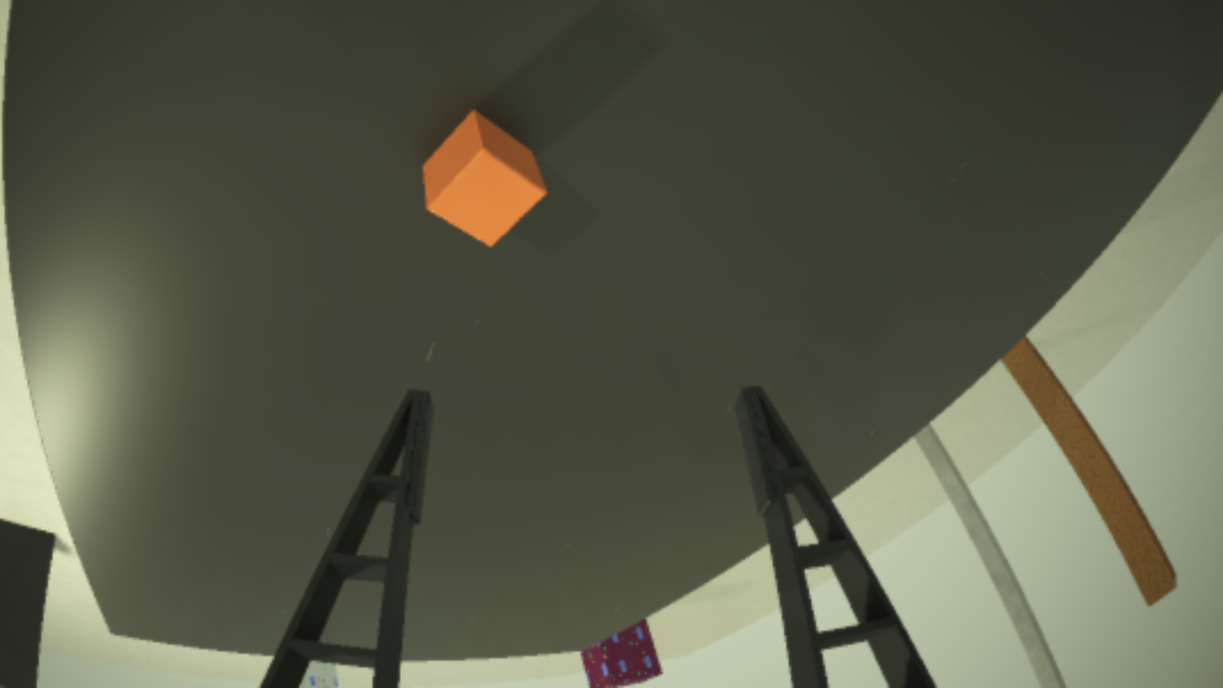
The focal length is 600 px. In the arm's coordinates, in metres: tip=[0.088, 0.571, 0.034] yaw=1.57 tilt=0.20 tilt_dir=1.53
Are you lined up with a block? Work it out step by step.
Block: pixel (481, 179)
Spot straight below the gripper: (519, 184)
Gap right in the picture ≈ -0.013 m
Gap up in the picture ≈ 0.004 m
Picture right, in the arm's axes = (cos(yaw), sin(yaw)) = (cos(1.57), sin(1.57)) = (0.001, 1.000)
Picture up, in the arm's axes = (-sin(yaw), cos(yaw)) = (-1.000, 0.001)
Move = gap right × picture right + gap up × picture up = -0.013 × (0.001, 1.000) + 0.004 × (-1.000, 0.001) = (-0.004, -0.013) m
Target = tip + move = (0.088, 0.571) + (-0.004, -0.013) = (0.084, 0.558) m
Distance to move = √((-0.004)² + (-0.013)²) = 0.014 m
Lined up (within 0.02 m)? 0.014 < 0.02, so yes
